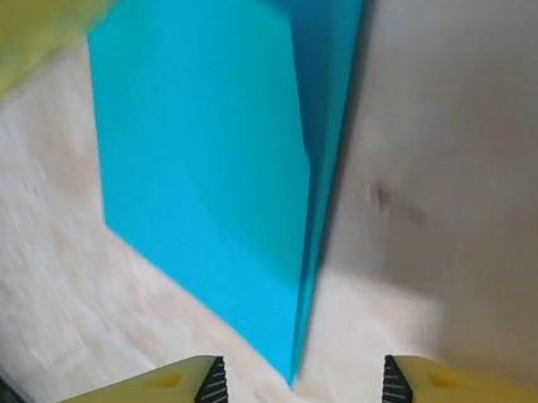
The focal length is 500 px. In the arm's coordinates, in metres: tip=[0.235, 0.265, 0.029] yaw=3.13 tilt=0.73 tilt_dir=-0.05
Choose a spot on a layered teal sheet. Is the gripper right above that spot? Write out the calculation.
Layered teal sheet: at (222, 53)
Spot straight below the gripper: (368, 325)
Gap right in the picture ≈ -0.040 m
Gap up in the picture ≈ 0.054 m
Picture right, in the arm's axes = (cos(yaw), sin(yaw)) = (cos(3.13), sin(3.13)) = (-1.000, 0.012)
Picture up, in the arm's axes = (-sin(yaw), cos(yaw)) = (-0.012, -1.000)
Move = gap right * picture right + gap up * picture up = -0.040 * (-1.000, 0.012) + 0.054 * (-0.012, -1.000) = (0.039, -0.054) m
New position = tip + move = (0.235, 0.265) + (0.039, -0.054) = (0.274, 0.211) m
Distance to move = sqrt(0.039^2 + (-0.054)^2) = 0.067 m
Lined up (within 0.02 m)? 0.067 >= 0.02, so no
